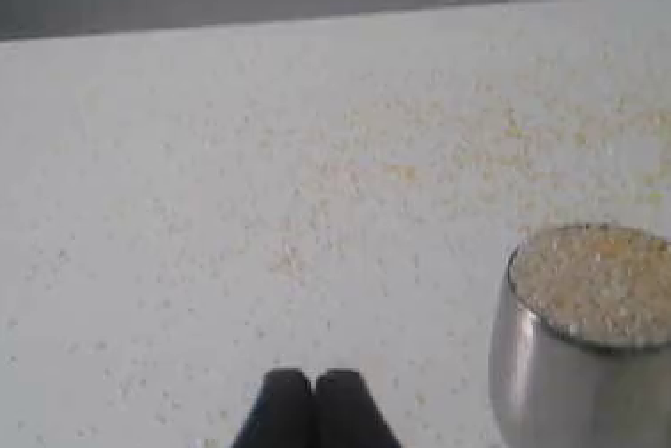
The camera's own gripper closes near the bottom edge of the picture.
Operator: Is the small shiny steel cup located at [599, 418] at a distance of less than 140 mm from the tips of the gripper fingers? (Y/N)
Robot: N.
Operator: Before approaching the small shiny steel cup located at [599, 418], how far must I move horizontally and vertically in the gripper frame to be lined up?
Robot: Right by 95 mm / down by 93 mm.
